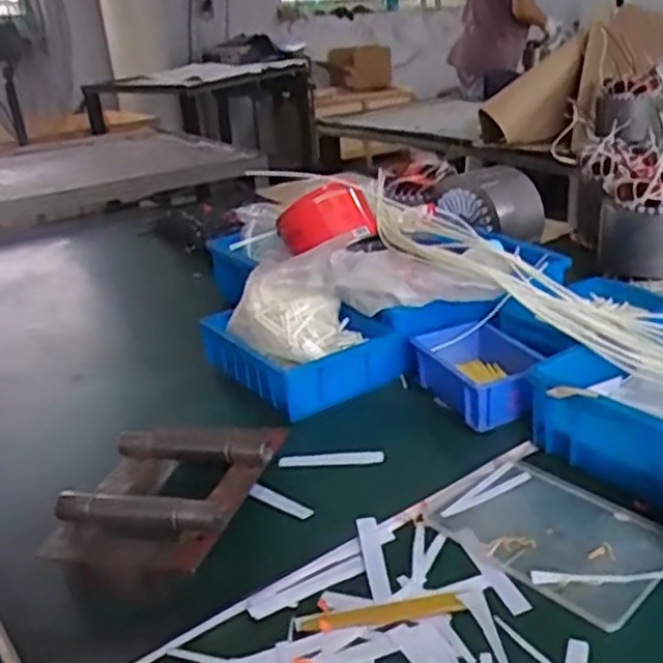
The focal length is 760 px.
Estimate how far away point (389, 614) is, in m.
0.539
